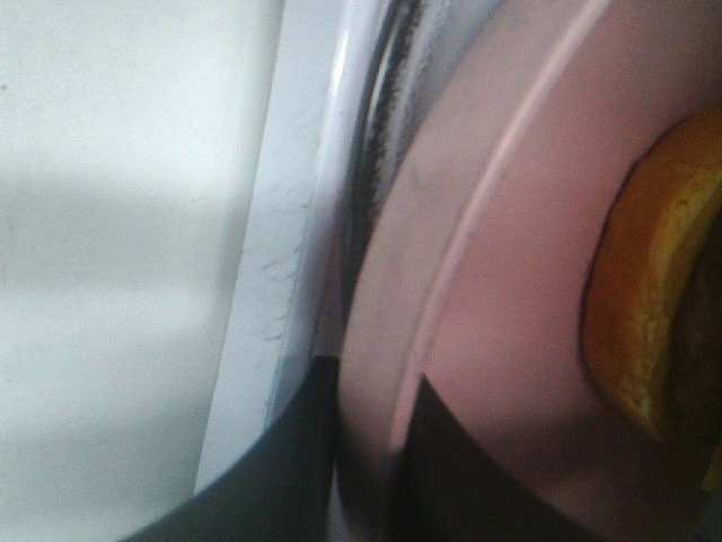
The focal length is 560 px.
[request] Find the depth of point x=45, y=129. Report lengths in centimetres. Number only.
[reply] 12.6
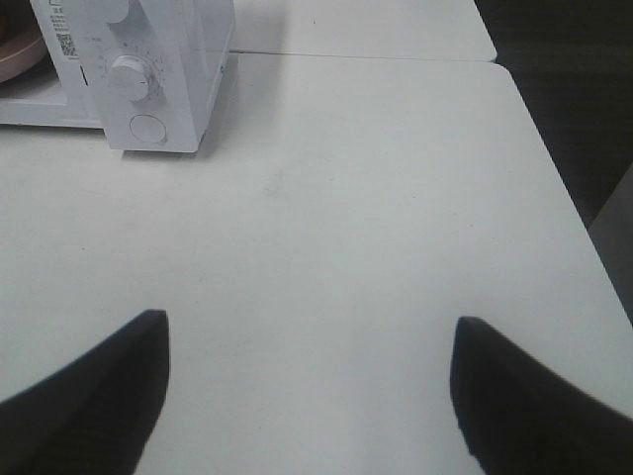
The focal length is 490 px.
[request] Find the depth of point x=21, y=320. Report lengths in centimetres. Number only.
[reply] 39.9
